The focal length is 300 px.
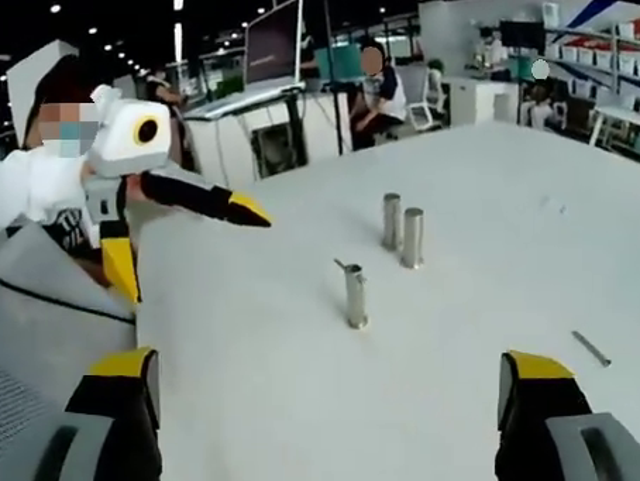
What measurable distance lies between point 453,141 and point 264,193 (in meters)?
0.510

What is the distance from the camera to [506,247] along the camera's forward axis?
0.314 meters

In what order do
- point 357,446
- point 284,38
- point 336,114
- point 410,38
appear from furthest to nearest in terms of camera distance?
point 410,38
point 336,114
point 284,38
point 357,446

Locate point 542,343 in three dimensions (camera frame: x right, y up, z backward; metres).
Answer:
(0.191, -0.092, -0.195)

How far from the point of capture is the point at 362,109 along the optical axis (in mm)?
2268

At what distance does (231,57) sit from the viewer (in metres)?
4.033

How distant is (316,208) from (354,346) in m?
0.269

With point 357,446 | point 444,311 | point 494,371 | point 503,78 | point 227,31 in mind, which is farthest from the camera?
point 227,31

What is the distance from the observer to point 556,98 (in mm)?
2834

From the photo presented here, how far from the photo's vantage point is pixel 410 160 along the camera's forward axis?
0.607 metres

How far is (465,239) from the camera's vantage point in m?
0.344

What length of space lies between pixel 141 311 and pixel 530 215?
1.762 ft

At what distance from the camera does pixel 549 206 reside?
374 millimetres

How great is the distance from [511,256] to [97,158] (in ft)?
1.412

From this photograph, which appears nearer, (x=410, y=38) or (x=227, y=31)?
(x=227, y=31)

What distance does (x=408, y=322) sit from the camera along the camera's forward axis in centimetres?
25.2

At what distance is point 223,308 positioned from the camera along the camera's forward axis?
0.979ft

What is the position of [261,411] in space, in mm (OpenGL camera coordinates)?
(-42, -128, -195)

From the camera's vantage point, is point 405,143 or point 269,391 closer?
point 269,391

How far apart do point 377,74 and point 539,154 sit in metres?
1.834

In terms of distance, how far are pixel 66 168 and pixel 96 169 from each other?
0.192ft

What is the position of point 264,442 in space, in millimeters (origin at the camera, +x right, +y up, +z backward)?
(-38, -141, -172)
